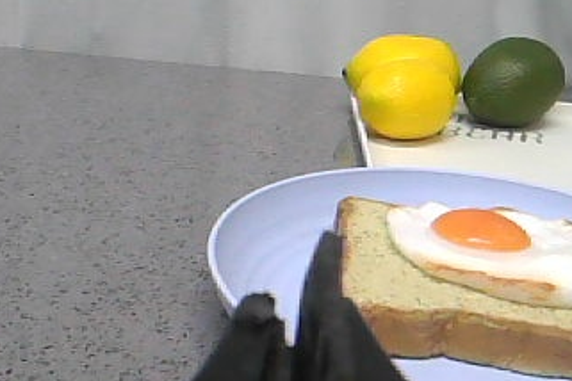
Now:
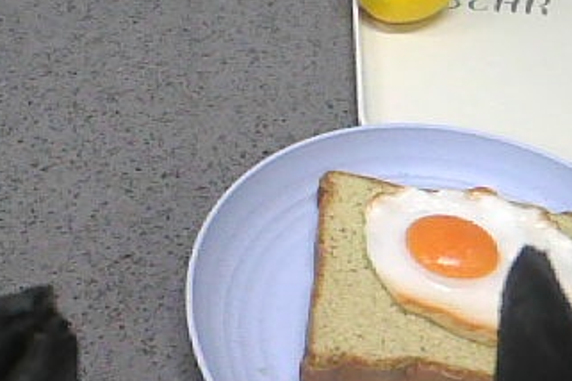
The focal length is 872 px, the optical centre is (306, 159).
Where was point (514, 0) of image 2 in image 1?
[508, 134]
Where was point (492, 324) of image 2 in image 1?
[532, 279]
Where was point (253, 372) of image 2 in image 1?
hidden
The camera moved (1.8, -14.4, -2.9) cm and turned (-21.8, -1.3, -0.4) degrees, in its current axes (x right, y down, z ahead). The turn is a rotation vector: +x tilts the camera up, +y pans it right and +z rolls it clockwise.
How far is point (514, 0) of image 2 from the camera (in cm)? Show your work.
In image 1: (508, 134)
Lens distortion: small
Corrected for the turn = (508, 134) rotated by (21.8, 1.3, 0.4) degrees = (550, -219)
Disparity in y = -219 - 0 = -219 px
Pixels from centre = -219 - 159 = -378 px
Depth = (focal length · move down - pixels from centre · move ahead) / disparity = (872 · (-14.4) - (-378) · (-2.9)) / (-219) = (-12556.8 - 1096.2) / (-219) = -13653 / (-219) = 62.3 cm
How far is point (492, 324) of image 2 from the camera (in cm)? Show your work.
In image 1: (532, 279)
Lens distortion: small
Corrected for the turn = (532, 279) rotated by (21.8, 1.3, 0.4) degrees = (559, -56)
Disparity in y = -56 - 324 = -380 px
Pixels from centre = -56 - 159 = -215 px
Depth = (focal length · move down - pixels from centre · move ahead) / disparity = (872 · (-14.4) - (-215) · (-2.9)) / (-380) = (-12556.8 - 623.5) / (-380) = -13180.3 / (-380) = 34.7 cm
